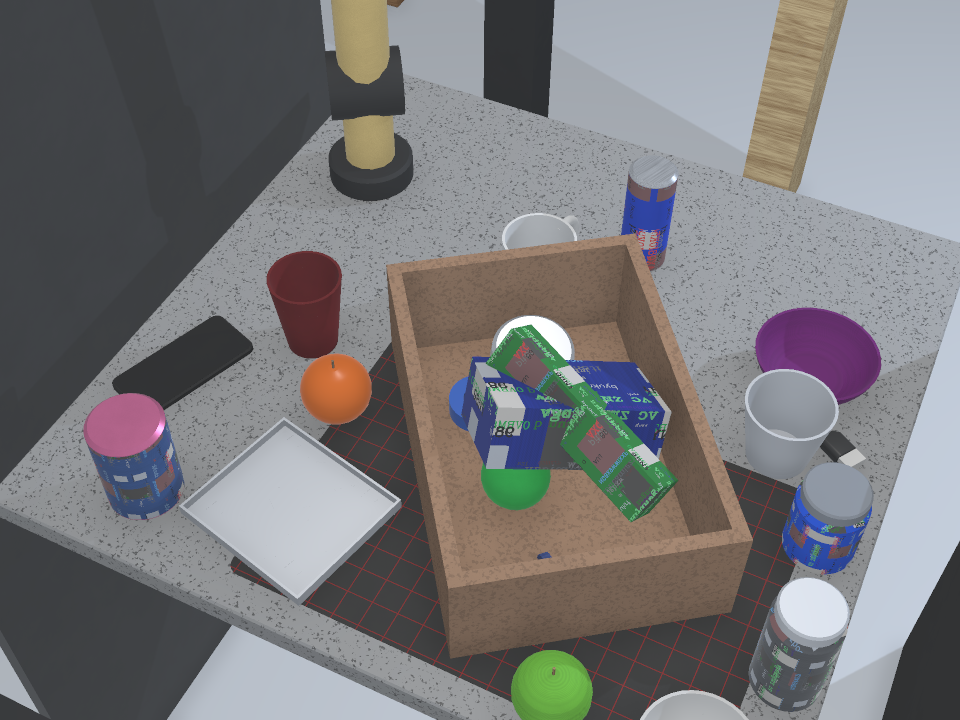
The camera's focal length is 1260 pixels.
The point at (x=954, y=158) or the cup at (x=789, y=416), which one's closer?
the cup at (x=789, y=416)
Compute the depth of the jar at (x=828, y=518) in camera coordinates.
around 1.1m
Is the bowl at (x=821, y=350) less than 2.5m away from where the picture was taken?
yes
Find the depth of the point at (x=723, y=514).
around 1.1m
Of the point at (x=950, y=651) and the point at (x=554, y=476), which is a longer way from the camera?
the point at (x=950, y=651)
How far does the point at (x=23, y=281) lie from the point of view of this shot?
around 1.3m
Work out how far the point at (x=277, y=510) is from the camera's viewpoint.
around 1.2m
